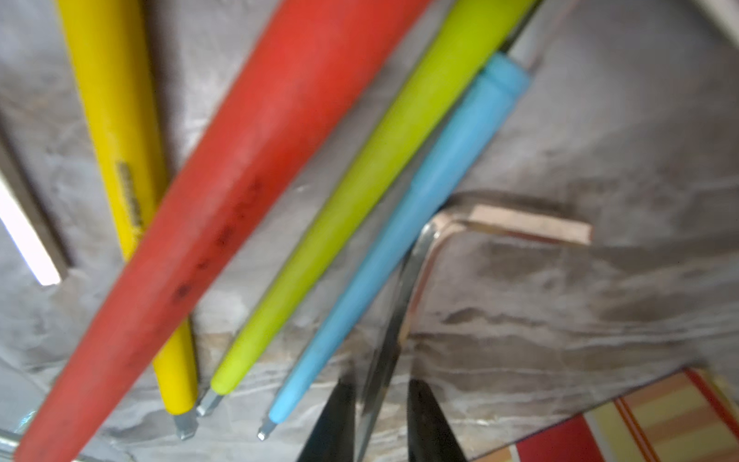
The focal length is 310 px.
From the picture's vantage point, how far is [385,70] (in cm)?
4.9

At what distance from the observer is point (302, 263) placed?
0.065 m

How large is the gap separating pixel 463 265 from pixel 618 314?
41 millimetres

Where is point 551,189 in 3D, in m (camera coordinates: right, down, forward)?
(0.035, -0.007, 0.057)

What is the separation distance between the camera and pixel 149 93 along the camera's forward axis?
5.1cm

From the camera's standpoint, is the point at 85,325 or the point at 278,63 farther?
the point at 85,325

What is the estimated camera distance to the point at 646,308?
7.2 cm

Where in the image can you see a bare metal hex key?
[406, 291]

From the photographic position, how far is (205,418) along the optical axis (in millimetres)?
114

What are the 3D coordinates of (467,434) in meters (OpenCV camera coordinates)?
(0.034, 0.065, 0.108)

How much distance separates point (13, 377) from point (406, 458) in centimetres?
13.6

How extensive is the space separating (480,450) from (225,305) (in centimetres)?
10.1

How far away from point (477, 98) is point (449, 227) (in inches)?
1.00

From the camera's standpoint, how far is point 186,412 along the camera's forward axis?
10.1cm

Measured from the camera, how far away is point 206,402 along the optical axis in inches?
3.85

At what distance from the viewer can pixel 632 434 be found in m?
0.084

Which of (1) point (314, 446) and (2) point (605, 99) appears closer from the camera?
(2) point (605, 99)

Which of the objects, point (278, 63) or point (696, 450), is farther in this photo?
point (696, 450)
